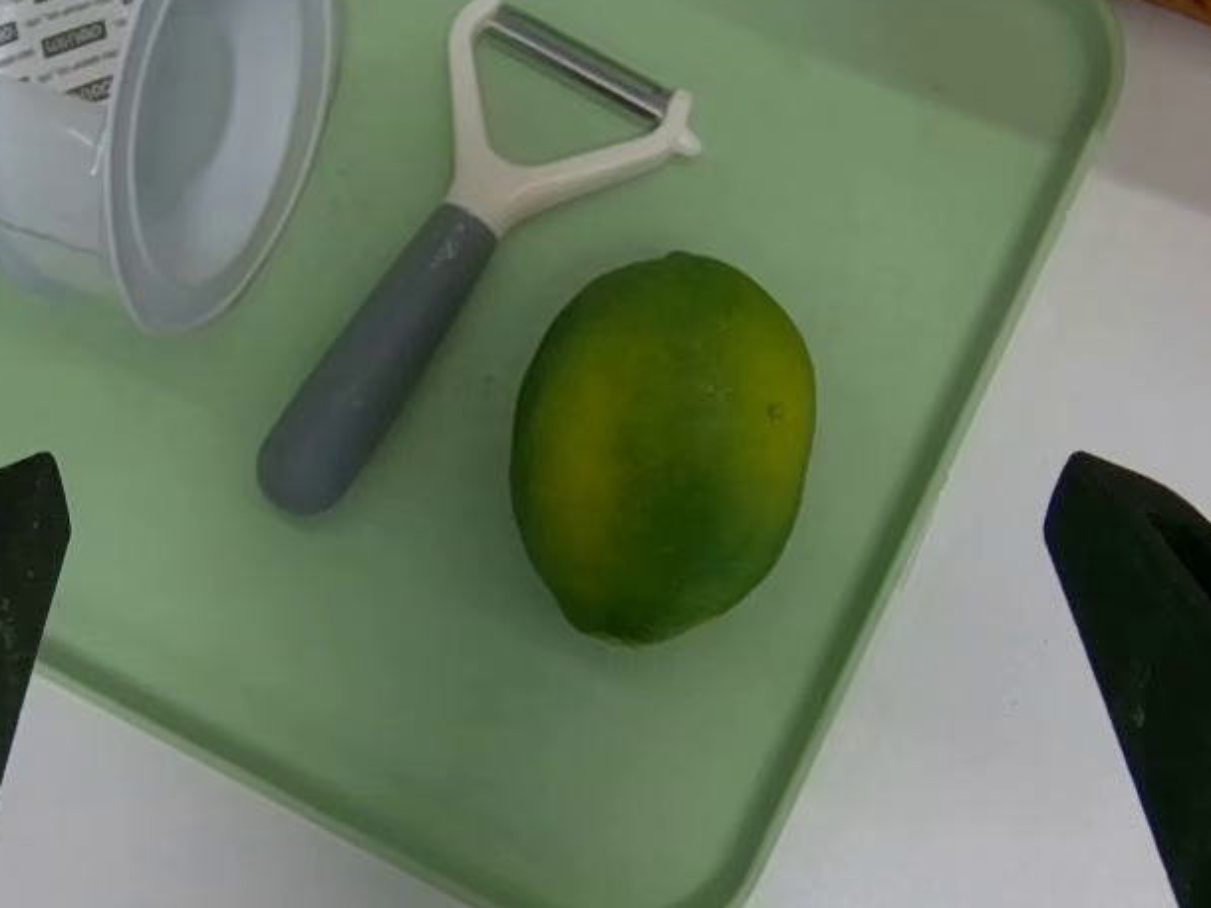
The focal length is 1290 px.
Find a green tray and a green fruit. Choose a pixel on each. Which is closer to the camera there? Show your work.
Green tray: pixel (346, 650), depth ~ 32.2 cm
Green fruit: pixel (664, 392), depth ~ 25.5 cm
Comparison: 25.5 < 32.2
Answer: green fruit
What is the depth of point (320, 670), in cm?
32.2
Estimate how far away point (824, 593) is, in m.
0.308
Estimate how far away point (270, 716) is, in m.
0.322
